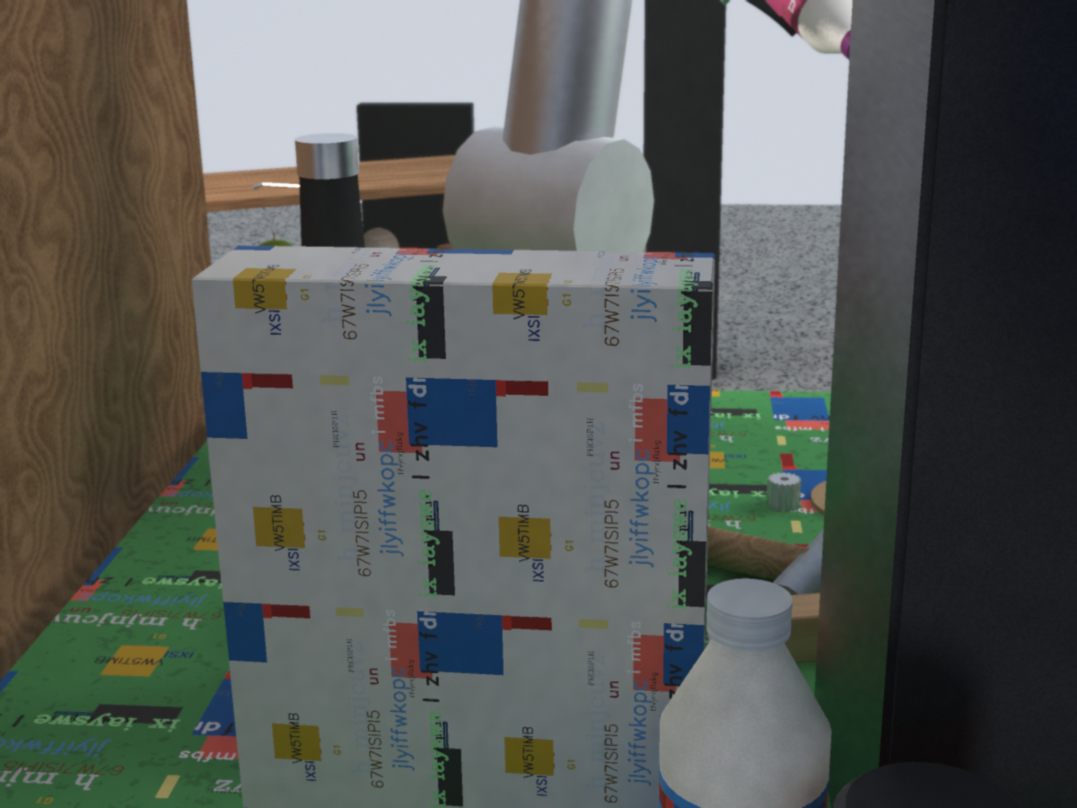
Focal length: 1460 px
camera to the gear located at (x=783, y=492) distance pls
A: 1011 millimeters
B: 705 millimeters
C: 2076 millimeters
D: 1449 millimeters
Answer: A
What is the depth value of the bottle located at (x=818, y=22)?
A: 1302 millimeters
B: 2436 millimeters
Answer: A
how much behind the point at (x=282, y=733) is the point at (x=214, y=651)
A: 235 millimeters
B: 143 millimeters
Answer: A
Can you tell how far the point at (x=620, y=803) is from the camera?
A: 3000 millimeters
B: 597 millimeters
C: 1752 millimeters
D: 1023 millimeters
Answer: B
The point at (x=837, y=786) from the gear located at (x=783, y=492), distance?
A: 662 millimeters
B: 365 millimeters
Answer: B
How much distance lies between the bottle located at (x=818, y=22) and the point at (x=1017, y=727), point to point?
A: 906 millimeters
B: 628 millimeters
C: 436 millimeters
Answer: A
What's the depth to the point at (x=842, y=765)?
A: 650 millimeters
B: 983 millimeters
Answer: A
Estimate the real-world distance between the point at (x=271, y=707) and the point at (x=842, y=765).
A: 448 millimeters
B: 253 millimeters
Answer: B
